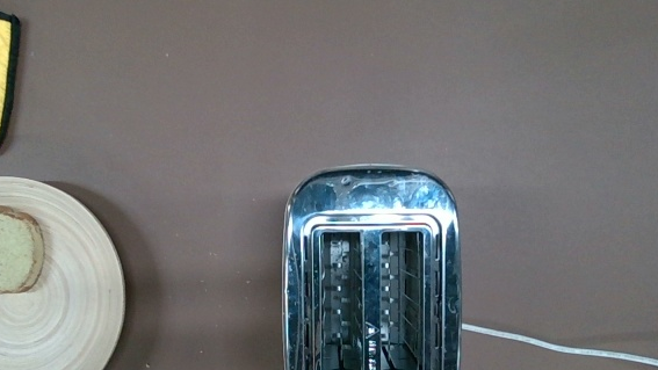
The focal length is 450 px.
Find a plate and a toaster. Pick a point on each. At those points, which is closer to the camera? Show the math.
Plate: at (28, 345), depth ≈ 57.7 cm
Toaster: at (370, 310), depth ≈ 39.4 cm
Compare the depths: 39.4 < 57.7
Closer to the camera: toaster
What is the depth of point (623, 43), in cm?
54.4
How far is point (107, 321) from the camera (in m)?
0.557
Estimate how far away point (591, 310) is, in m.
0.557
